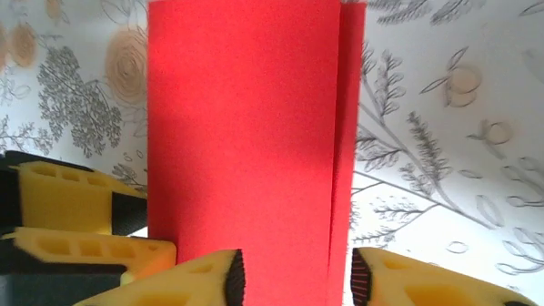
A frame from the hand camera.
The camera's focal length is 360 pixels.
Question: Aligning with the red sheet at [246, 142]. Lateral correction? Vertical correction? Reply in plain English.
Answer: That's 2.0 cm left and 0.6 cm up.

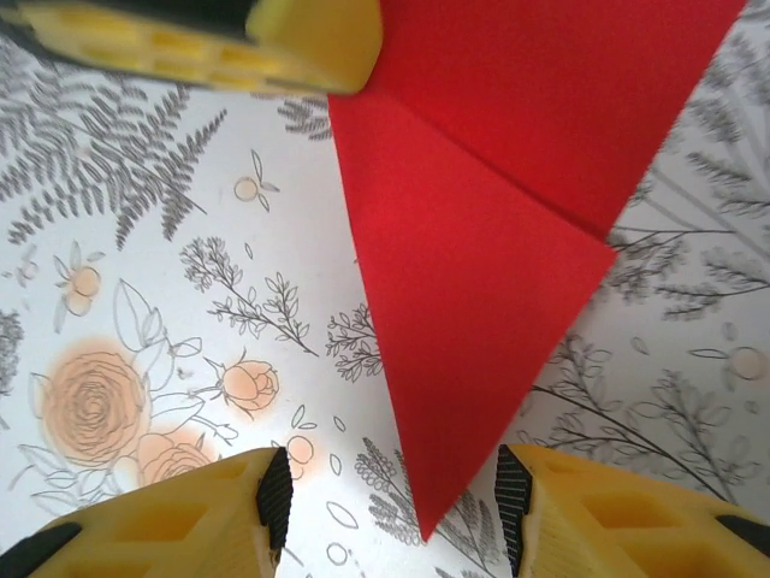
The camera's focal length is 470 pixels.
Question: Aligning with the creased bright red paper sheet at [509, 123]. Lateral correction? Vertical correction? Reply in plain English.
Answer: That's 3.7 cm right and 5.7 cm up.

